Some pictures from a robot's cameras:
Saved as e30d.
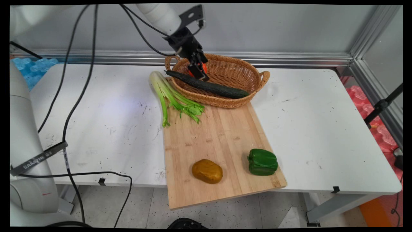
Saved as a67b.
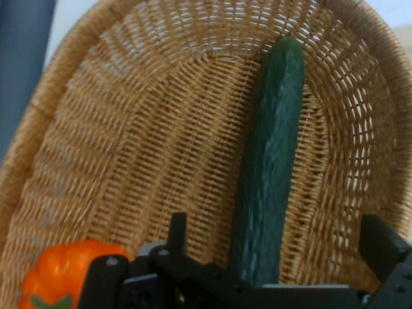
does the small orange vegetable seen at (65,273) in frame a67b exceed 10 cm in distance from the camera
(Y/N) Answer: Y.
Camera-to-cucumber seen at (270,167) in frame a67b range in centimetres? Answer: 27.5 cm.
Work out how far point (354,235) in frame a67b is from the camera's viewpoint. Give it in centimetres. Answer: 28.0 cm.
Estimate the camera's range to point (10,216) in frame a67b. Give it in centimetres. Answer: 29.0 cm.
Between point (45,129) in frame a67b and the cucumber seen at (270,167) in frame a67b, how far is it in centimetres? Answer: 17.4 cm.
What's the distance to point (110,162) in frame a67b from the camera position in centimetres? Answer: 33.4 cm.
